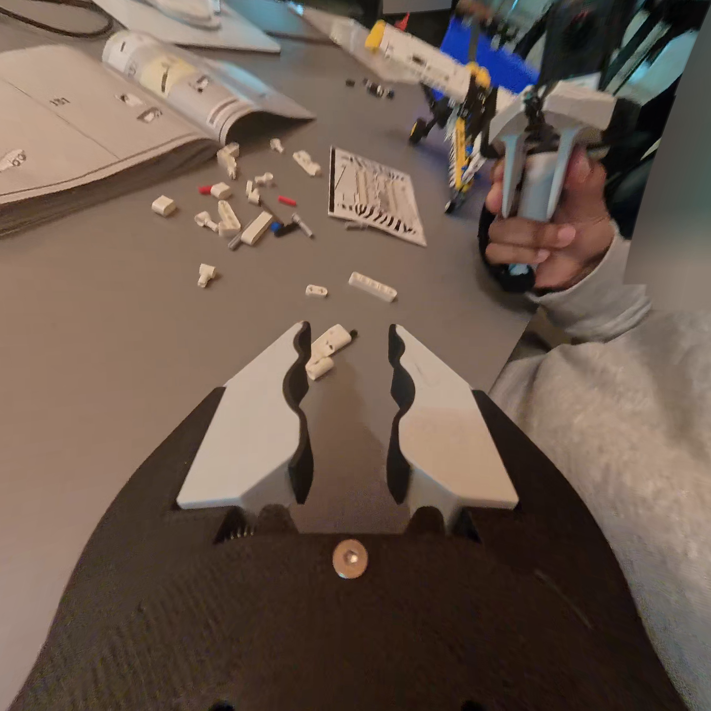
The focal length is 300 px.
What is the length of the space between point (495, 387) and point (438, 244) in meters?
0.165

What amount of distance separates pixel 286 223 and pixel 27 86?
189 millimetres

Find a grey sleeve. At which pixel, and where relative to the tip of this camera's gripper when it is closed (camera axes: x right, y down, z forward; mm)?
[596, 423], offset (157, 59, 42)

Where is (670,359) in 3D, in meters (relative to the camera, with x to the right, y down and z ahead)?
(0.216, 0.002, 0.205)

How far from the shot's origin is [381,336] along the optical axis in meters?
0.222

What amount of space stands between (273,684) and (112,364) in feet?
0.532

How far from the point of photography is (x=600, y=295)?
0.859ft

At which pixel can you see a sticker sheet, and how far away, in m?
(374, 196), 0.320 m

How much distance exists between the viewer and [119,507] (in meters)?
0.061

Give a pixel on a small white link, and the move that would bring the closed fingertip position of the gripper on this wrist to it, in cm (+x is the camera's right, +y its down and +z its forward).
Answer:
(316, 290), offset (-2.9, -3.3, 6.6)

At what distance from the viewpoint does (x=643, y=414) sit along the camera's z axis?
187 mm

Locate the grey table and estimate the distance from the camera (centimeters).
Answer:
[115, 346], 15.5 centimeters

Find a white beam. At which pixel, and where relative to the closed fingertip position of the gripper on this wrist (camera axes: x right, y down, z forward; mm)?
[372,286], offset (14, -40, 84)

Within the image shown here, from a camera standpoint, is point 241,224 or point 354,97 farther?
point 354,97

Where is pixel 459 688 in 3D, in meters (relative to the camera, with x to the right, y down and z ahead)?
(0.013, 0.042, 0.038)

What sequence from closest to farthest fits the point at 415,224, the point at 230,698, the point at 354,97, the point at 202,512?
1. the point at 230,698
2. the point at 202,512
3. the point at 415,224
4. the point at 354,97

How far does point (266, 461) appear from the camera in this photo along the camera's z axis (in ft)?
0.232

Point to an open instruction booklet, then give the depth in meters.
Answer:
(96, 127), 0.209 meters

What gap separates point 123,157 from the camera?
0.206 metres

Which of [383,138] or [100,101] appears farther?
[383,138]

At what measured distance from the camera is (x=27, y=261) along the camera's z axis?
16.2 centimetres

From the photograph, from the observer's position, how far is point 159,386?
15.2 cm

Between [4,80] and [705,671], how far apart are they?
0.486 m
